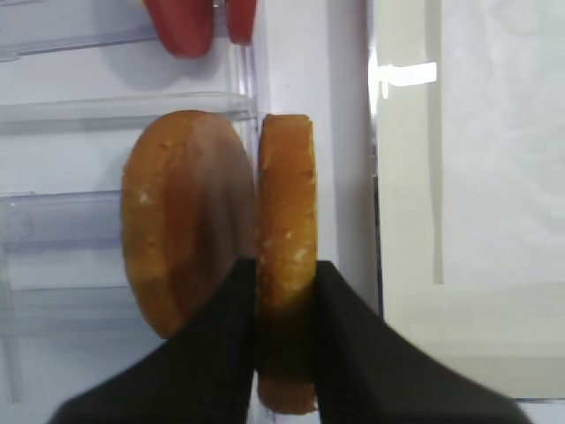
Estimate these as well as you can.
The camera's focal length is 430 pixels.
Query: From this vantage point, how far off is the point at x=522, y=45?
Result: about 207 mm
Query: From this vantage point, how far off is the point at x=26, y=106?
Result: about 258 mm
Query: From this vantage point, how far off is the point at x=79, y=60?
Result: about 249 mm
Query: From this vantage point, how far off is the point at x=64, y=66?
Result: about 251 mm
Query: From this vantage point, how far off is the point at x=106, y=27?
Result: about 244 mm
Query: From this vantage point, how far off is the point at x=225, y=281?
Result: about 102 mm
